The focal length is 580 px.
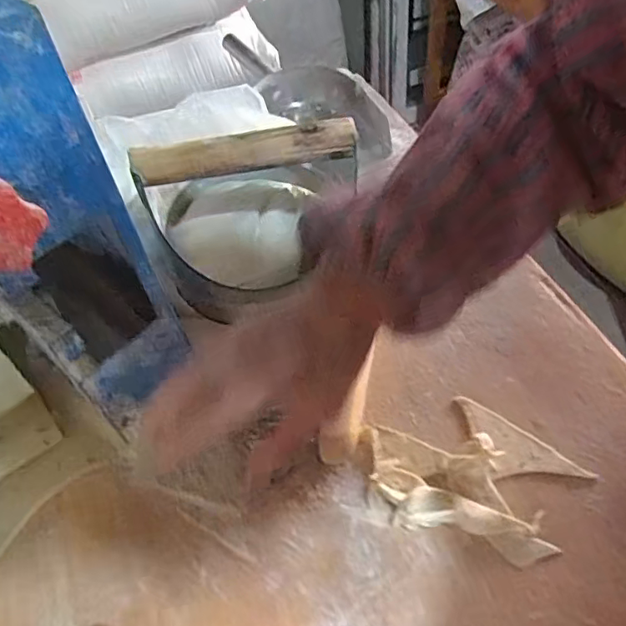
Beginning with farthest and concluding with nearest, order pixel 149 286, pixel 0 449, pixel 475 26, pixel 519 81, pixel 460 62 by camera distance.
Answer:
pixel 460 62 → pixel 475 26 → pixel 0 449 → pixel 149 286 → pixel 519 81

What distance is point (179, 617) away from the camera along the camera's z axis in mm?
374

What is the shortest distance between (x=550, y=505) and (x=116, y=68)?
968 mm

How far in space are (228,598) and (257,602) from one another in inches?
0.77

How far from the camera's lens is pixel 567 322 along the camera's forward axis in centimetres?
48.7

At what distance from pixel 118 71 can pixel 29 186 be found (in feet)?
2.72

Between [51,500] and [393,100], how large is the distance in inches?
78.79

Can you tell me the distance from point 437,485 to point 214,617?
0.567ft

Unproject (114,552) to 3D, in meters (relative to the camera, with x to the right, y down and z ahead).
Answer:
(-0.138, 0.168, 0.402)

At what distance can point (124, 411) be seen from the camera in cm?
42.7

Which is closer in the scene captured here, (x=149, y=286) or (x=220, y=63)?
(x=149, y=286)

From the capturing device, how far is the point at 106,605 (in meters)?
0.38

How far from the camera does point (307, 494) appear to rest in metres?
0.42

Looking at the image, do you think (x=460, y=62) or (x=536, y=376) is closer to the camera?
(x=536, y=376)

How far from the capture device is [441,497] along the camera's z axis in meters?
0.39

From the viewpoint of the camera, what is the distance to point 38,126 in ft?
0.90

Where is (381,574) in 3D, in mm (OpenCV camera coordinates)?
(45, 173, 380)

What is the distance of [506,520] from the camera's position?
387mm

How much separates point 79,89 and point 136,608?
0.89 metres

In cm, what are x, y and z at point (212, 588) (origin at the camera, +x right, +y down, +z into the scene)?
(-6.7, 18.3, 38.4)

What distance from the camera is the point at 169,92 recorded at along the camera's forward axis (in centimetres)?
106.7

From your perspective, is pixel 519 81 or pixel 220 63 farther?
pixel 220 63

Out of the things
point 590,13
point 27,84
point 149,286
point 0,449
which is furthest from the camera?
point 0,449
